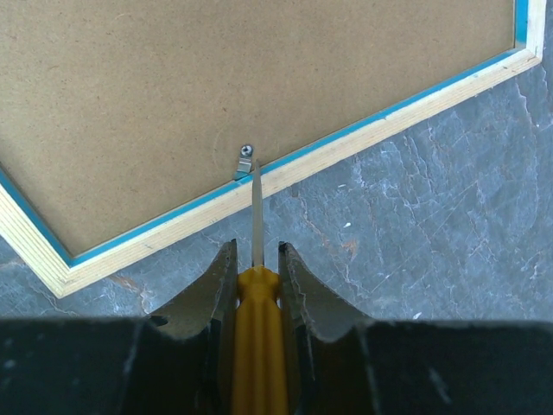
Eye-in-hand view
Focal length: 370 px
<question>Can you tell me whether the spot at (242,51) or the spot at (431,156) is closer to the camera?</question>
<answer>The spot at (242,51).</answer>
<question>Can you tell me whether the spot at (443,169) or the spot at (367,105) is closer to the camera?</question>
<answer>The spot at (367,105).</answer>
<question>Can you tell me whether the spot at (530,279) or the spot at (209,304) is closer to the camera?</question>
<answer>The spot at (209,304).</answer>
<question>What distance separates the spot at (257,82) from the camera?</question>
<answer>20.0cm.</answer>
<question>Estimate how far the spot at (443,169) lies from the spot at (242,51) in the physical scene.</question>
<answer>18.1cm.</answer>
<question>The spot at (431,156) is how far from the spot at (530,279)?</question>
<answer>22.7cm.</answer>
